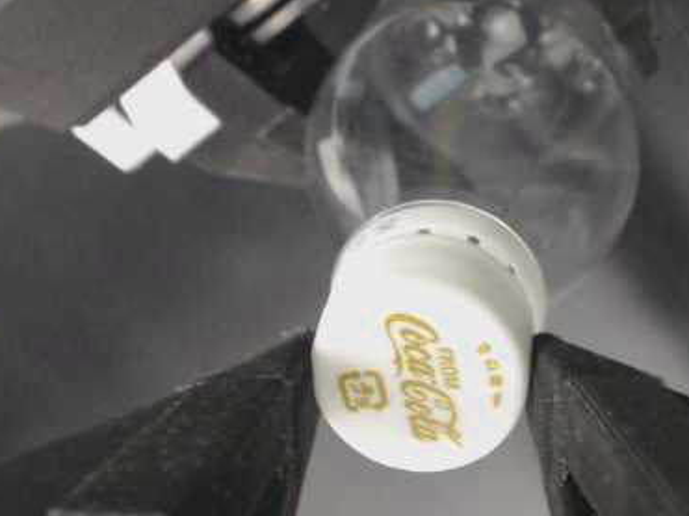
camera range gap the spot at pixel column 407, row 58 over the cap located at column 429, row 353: 58 millimeters.
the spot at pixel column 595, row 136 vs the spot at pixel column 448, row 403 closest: The spot at pixel column 448, row 403.
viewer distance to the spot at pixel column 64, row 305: 405 millimeters.
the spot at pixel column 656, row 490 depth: 96 millimeters.
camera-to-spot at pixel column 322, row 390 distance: 161 millimeters.
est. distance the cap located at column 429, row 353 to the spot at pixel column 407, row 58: 75 millimeters.
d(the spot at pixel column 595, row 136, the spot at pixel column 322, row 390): 82 millimeters.
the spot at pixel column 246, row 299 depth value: 387 millimeters.
